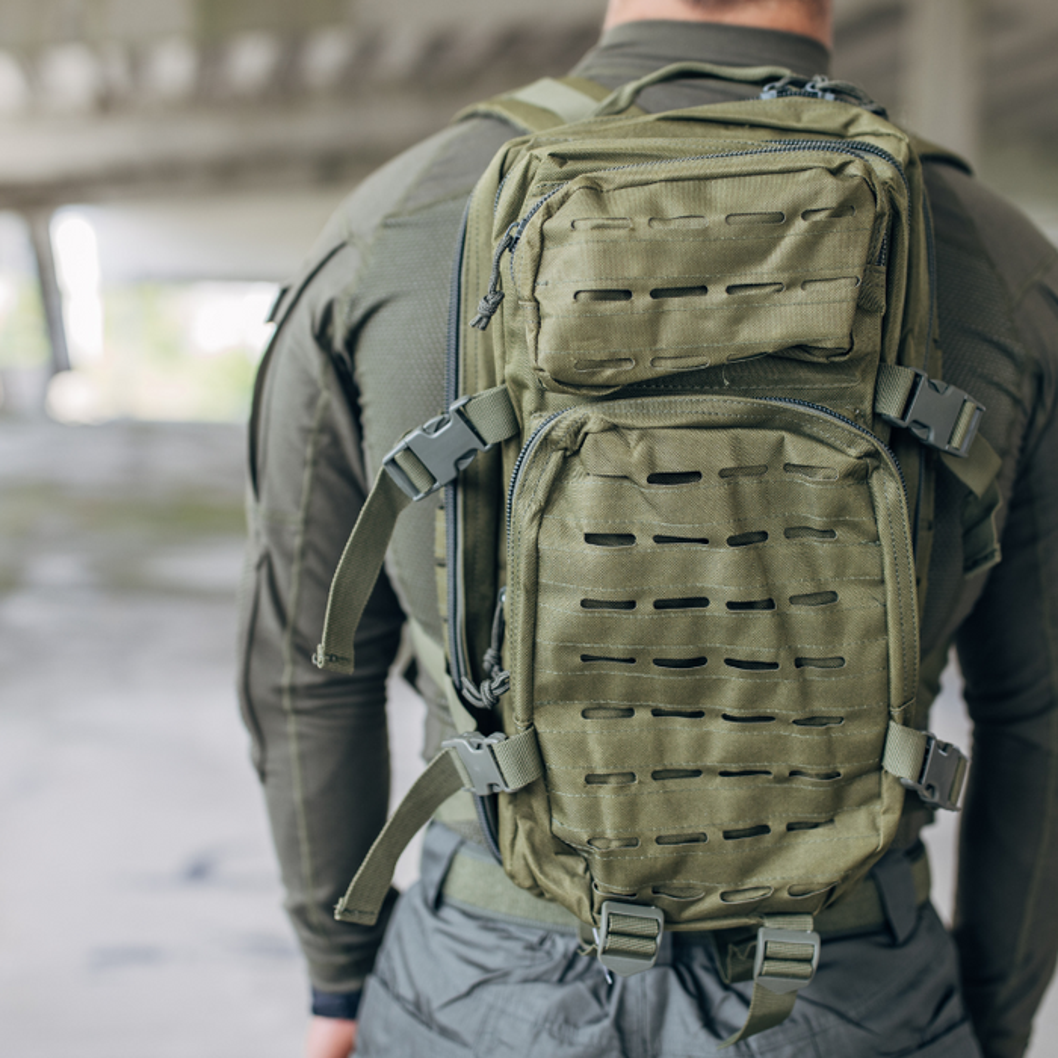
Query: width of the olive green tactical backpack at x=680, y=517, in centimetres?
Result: Around 30.6 centimetres, I'd say.
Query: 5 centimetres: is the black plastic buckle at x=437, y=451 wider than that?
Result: nope
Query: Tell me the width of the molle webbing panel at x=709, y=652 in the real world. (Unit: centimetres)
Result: It measures about 22.5 centimetres.
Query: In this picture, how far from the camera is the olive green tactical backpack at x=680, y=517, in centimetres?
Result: Close to 76.4 centimetres.
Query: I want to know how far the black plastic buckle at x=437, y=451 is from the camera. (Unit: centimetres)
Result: The camera is 78.7 centimetres from the black plastic buckle at x=437, y=451.
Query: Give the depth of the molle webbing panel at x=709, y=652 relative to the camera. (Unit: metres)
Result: That's 0.781 metres.
